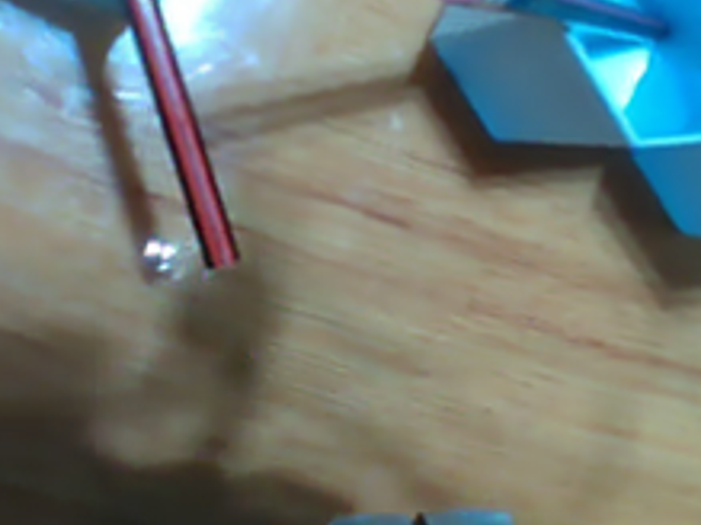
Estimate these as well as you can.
What's the as-the-crow-flies distance from the spot at pixel (696, 222) to the spot at pixel (561, 187)? (Unit: cm) Roughly is fine. Leave out the unit.
Answer:
3
Give me the depth of the spot at pixel (696, 222). (Unit: cm) Roughly is fine. Leave out the unit.
Answer:
38
distance camera the spot at pixel (40, 331)
(Unit: cm) Roughly is fine. Leave out the unit.
Answer:
35
depth from camera for the spot at pixel (606, 328)
(Unit: cm) Roughly is fine. Leave out the unit.
Answer:
39
Work out how far the spot at pixel (260, 472) is from the camera's viewpoint. (Unit: cm) Roughly is fine. Leave out the unit.
Answer:
37
Estimate depth: the spot at pixel (561, 187). (Unit: cm) Roughly is fine. Leave out the unit.
Answer:
38
